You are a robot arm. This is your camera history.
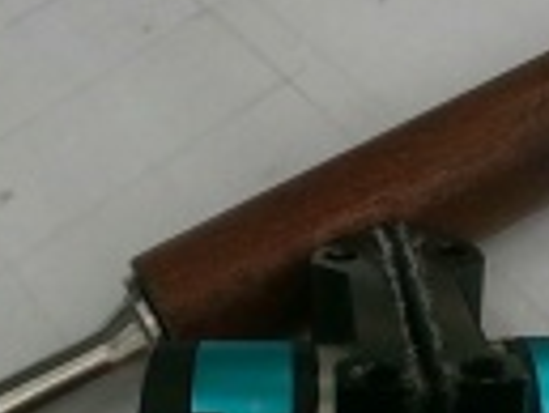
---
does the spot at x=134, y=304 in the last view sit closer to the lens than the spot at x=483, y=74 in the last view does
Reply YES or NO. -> YES
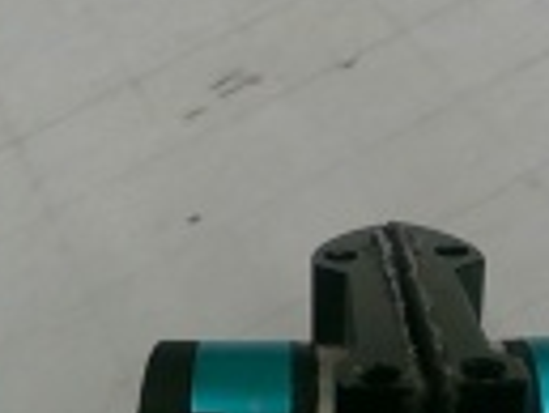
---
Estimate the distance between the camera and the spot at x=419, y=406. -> about 0.072m
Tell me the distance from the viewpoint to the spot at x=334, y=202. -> about 0.153m
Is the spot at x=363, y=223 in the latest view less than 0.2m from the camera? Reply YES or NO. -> YES
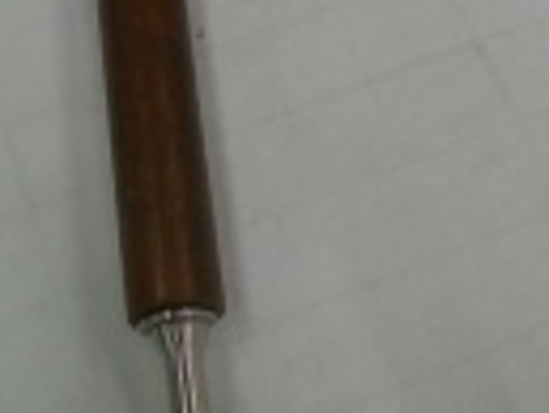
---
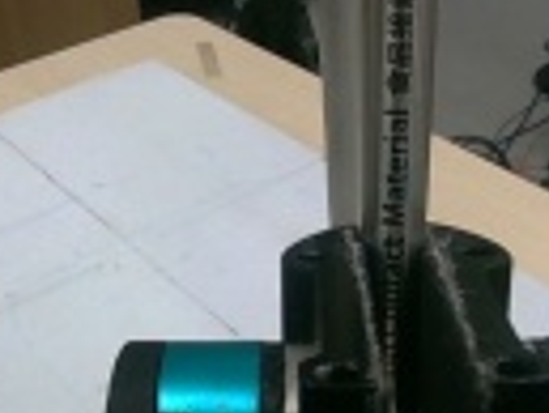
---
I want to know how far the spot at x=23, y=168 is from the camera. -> about 0.561m
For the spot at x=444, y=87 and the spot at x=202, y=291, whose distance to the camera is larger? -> the spot at x=444, y=87
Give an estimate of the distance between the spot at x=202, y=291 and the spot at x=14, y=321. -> about 0.090m
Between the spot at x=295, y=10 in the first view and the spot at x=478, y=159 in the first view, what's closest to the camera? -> the spot at x=478, y=159 in the first view
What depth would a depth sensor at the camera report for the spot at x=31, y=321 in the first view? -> about 0.119m
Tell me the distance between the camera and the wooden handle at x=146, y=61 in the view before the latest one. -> about 0.176m
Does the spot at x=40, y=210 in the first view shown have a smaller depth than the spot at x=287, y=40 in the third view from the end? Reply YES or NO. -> YES
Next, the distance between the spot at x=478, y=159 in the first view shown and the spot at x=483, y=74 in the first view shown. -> about 0.036m
